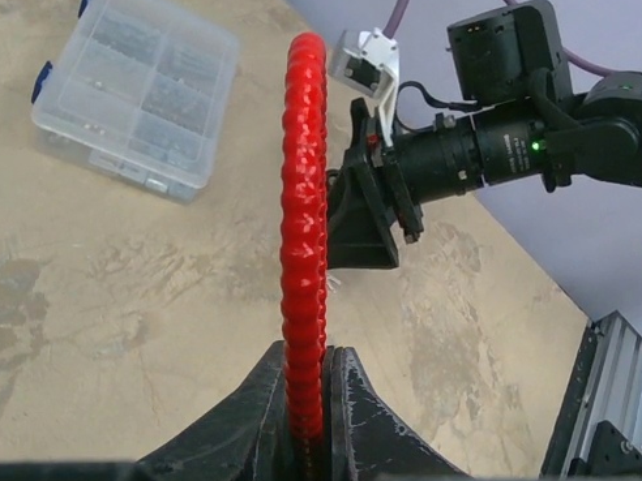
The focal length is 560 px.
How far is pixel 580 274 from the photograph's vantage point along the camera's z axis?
76.2cm

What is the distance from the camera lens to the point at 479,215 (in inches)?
28.38

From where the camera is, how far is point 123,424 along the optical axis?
36.8 centimetres

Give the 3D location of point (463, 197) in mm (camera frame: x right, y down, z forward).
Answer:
(185, -55, 723)

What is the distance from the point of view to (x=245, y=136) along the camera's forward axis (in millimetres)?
573

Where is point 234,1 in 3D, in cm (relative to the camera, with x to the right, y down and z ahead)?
(-10.3, -28.4, 68.5)

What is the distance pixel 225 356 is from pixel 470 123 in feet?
0.83

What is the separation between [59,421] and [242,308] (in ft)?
0.52

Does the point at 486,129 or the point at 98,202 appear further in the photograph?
the point at 98,202

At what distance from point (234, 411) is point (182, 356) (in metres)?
0.34

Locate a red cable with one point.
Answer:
(304, 209)

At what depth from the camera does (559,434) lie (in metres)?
0.58

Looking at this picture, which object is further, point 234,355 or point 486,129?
point 234,355

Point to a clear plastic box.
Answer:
(135, 87)

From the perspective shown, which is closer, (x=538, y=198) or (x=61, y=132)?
(x=61, y=132)

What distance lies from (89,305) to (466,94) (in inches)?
11.96

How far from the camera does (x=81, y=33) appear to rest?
1.552ft

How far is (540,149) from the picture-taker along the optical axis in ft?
1.25

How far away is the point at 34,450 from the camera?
334mm
